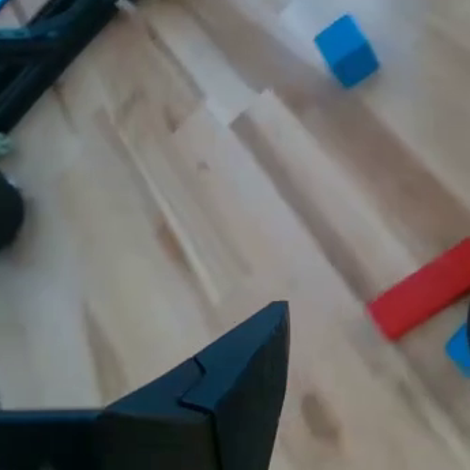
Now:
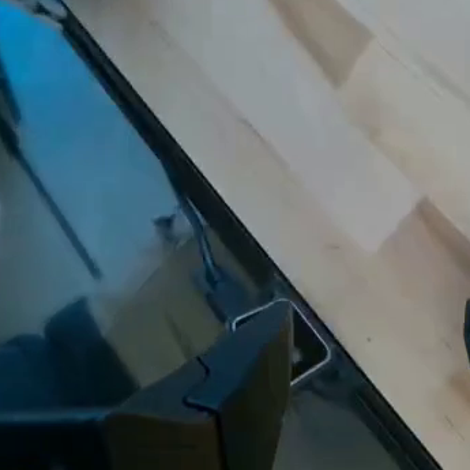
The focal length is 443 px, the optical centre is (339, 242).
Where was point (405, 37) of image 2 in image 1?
hidden
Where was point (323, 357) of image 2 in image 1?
out of view
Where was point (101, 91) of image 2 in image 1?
out of view
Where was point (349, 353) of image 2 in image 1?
out of view
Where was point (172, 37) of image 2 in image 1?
[28, 343]
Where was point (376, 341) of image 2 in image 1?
out of view
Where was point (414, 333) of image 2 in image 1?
out of view
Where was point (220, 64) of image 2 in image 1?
[51, 379]
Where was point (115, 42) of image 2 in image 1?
out of view
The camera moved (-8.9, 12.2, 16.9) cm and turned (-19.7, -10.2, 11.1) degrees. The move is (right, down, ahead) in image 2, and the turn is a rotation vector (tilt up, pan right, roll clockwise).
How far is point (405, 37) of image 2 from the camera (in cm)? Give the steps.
In image 1: hidden, so can't triangulate
Depth ≈ 19.8 cm
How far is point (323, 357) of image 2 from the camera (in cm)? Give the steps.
In image 1: out of view, so can't triangulate
Depth ≈ 23.4 cm
